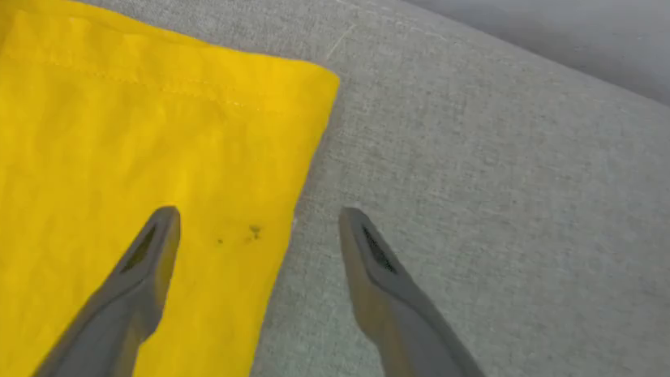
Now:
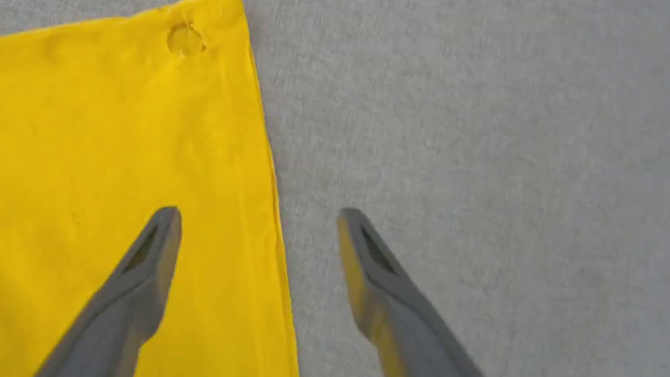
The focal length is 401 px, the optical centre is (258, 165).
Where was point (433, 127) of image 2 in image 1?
out of view
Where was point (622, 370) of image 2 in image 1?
out of view
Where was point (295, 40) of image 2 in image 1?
out of view
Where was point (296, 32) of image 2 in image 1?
out of view
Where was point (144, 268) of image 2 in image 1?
on the gripper
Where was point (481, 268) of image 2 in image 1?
out of view
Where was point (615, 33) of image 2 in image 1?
out of view
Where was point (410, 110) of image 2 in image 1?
out of view
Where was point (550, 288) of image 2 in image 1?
out of view
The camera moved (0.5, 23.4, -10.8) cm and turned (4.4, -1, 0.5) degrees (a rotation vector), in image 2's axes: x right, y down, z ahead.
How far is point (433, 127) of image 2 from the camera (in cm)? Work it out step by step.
In image 1: out of view, so can't triangulate
Depth ≈ 21.3 cm
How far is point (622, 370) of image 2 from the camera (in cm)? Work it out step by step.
In image 1: out of view, so can't triangulate
Depth ≈ 21.2 cm
